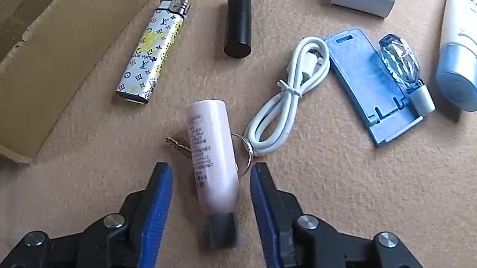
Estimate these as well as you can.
Question: With the small bottle as the goal, is the required motion of the pink tube to the left or to the right in the image?
(A) right
(B) left
Answer: A

Question: Moving the patterned lighter toward the small bottle: is that a move to the left or to the right in this view?
(A) left
(B) right
Answer: B

Question: Where is the patterned lighter vertically in the frame compared to the blue stand @ (363, 94), up or down?
(A) up
(B) down
Answer: A

